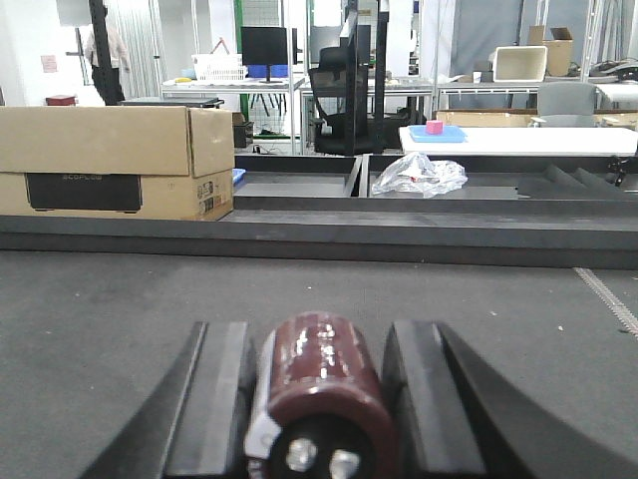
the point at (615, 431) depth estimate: 0.55 m
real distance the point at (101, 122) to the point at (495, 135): 1.75 m
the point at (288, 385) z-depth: 0.08 m
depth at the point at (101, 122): 0.94 m
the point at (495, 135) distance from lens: 2.20 m
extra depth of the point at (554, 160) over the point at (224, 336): 1.68 m
